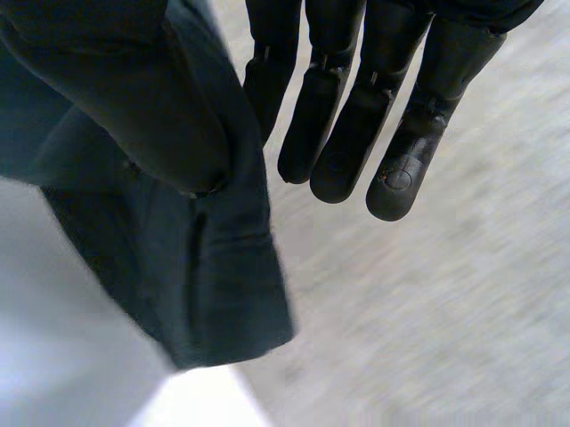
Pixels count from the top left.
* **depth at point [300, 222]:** 54.4 centimetres.
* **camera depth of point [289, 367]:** 50.0 centimetres.
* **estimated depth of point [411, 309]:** 47.5 centimetres.
